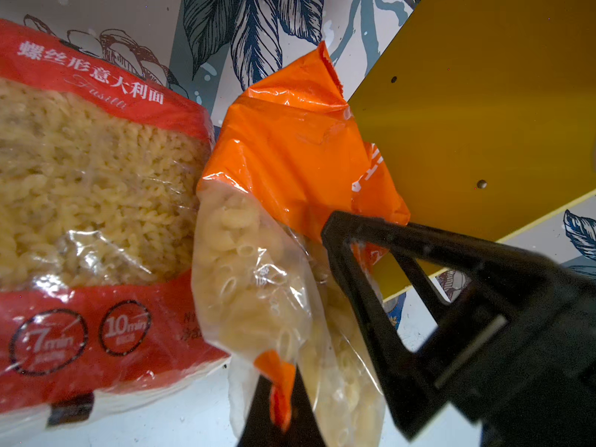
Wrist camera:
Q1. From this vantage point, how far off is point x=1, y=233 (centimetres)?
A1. 8.4

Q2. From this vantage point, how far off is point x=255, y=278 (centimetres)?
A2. 10.6

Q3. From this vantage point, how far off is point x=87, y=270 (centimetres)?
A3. 9.6

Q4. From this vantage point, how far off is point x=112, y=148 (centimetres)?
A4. 13.0

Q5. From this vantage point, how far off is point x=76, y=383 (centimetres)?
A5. 8.7

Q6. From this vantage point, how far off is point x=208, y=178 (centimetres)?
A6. 13.6

